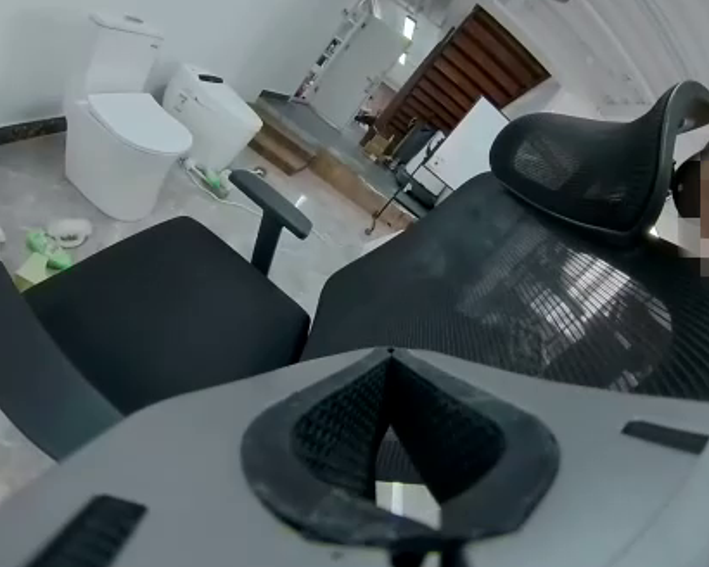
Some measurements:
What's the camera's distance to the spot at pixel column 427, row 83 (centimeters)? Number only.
319.6

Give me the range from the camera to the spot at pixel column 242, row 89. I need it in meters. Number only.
2.099

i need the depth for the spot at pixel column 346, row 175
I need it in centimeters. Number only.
265.9

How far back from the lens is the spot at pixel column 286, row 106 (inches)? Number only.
116.7

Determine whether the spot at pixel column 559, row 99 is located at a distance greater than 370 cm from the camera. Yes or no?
no

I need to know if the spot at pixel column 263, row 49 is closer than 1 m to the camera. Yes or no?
no

